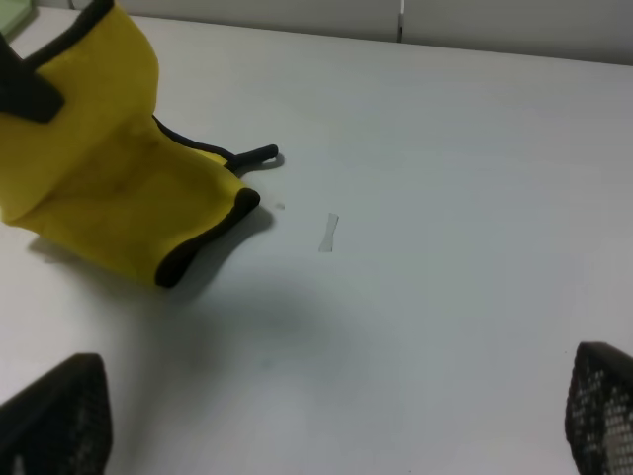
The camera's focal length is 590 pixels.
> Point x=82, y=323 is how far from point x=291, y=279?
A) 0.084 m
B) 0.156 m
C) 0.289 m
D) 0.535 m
B)
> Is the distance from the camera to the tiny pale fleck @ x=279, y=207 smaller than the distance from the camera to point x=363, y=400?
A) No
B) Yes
A)
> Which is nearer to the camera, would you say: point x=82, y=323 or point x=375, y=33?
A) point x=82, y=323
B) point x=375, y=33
A)
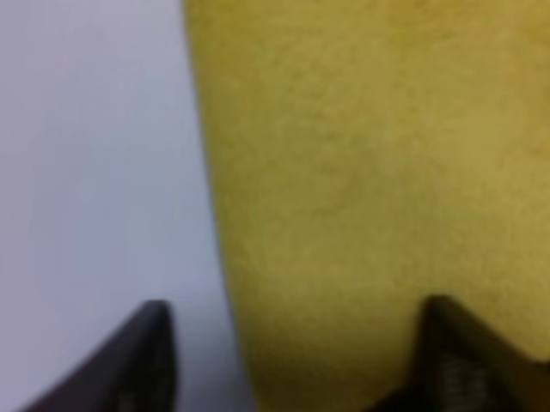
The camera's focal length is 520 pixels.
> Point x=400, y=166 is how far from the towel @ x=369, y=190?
0.007 m
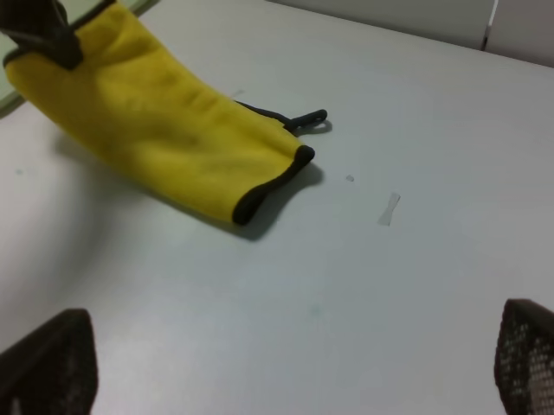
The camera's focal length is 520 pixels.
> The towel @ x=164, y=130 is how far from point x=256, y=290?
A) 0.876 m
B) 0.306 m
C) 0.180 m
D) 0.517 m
C)
